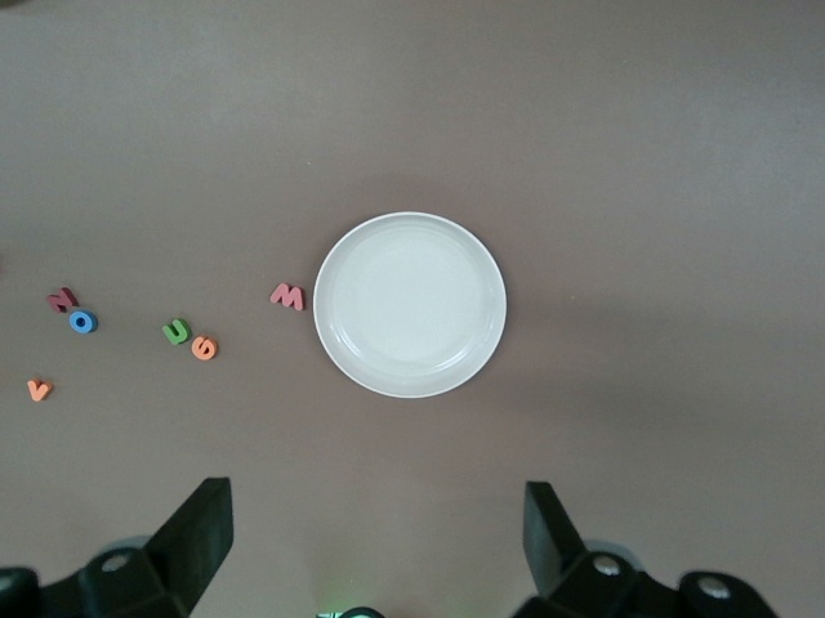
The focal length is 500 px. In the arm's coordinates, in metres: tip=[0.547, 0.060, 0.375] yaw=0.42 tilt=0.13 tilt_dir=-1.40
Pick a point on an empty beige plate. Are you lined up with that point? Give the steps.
Empty beige plate: at (411, 304)
Spot straight below the gripper: (413, 282)
Offset right in the image ~ -0.002 m
Offset up in the image ~ -0.024 m
Image right, in the arm's axes = (cos(yaw), sin(yaw)) = (cos(0.42), sin(0.42)) = (0.913, 0.408)
Image up, in the arm's axes = (-sin(yaw), cos(yaw)) = (-0.408, 0.913)
Move = offset right * image right + offset up * image up = -0.002 * (0.913, 0.408) + (-0.024) * (-0.408, 0.913) = (0.008, -0.023) m
Goal = tip + move = (0.547, 0.060) + (0.008, -0.023) = (0.555, 0.037) m
Distance to move = sqrt(0.008**2 + (-0.023)**2) = 0.024 m
Lined up (within 0.02 m)? 0.024 >= 0.02, so no
